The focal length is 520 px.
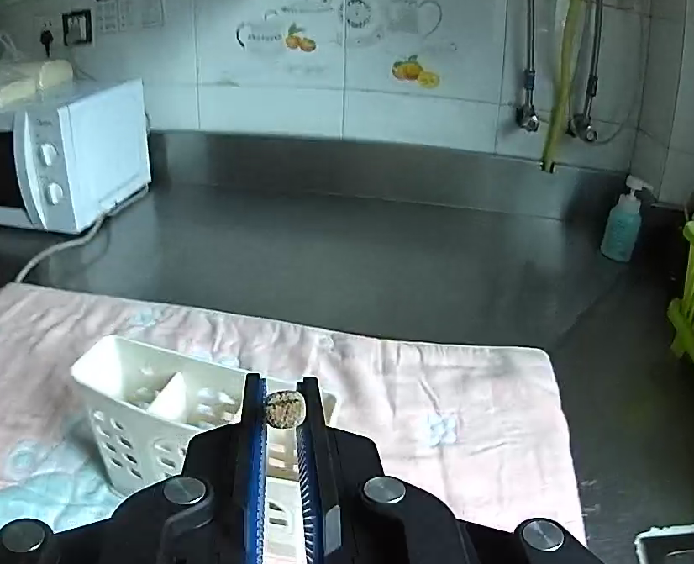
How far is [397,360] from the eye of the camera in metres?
0.612

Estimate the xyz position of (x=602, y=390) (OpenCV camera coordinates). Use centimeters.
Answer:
(33.1, 13.9, 59.8)

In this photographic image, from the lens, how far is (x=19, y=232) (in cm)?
87.4

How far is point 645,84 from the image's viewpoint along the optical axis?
35.42 inches

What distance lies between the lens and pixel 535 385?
1.897ft

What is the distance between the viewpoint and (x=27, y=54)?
102.8 cm

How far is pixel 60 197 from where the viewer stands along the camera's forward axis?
82.0 cm

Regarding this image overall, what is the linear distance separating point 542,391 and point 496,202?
23.88 inches

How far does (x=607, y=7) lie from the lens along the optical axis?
848mm

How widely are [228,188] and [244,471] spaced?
3.577ft

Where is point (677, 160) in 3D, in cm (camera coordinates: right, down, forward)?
(65.8, -22.5, 84.5)

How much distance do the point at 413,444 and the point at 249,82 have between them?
2.795 feet

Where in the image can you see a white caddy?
(142, 397)

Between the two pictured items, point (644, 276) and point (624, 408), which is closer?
point (624, 408)

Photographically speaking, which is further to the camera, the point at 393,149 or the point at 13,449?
the point at 393,149

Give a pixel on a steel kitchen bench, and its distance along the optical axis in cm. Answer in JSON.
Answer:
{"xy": [360, 237], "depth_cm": 93.3}

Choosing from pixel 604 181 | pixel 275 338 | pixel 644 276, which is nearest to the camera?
pixel 275 338

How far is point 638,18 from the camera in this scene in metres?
0.844

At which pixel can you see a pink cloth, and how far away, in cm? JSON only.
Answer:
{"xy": [402, 388], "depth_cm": 56.9}

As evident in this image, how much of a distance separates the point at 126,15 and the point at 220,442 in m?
1.186
